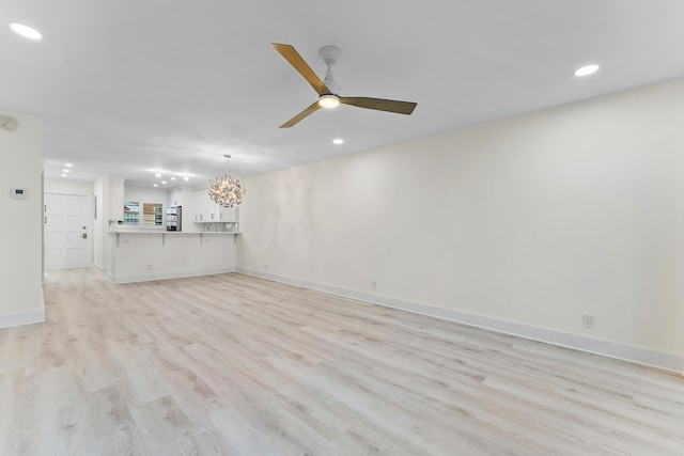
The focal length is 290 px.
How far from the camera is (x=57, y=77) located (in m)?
2.54

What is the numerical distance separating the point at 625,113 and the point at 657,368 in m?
2.31

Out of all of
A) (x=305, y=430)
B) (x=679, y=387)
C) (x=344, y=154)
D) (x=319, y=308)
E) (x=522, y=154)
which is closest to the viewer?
(x=305, y=430)

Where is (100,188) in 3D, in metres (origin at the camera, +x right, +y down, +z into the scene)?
(-6.17, -1.01, 7.40)

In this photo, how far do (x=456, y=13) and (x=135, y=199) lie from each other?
10.5 metres

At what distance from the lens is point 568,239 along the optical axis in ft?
9.80

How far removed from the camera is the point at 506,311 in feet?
11.0

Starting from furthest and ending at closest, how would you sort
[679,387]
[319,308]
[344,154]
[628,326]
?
[344,154], [319,308], [628,326], [679,387]

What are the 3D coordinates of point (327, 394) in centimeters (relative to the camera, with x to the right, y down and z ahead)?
(-10, 120, 209)

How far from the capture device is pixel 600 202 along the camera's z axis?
2822 mm

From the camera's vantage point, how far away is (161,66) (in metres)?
2.36

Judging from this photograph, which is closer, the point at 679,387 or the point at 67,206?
the point at 679,387

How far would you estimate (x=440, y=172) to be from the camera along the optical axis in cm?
393

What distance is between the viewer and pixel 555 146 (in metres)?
3.07

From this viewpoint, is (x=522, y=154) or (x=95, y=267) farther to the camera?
(x=95, y=267)

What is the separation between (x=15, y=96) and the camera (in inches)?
116

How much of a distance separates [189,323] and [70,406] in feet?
5.60

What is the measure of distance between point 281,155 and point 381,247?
2.41 m

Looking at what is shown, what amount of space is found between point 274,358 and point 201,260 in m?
5.50

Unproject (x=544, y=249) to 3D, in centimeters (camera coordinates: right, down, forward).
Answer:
(219, 23, 312)

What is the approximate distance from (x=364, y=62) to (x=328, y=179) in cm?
322

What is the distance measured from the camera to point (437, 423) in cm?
179

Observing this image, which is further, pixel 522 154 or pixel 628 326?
pixel 522 154
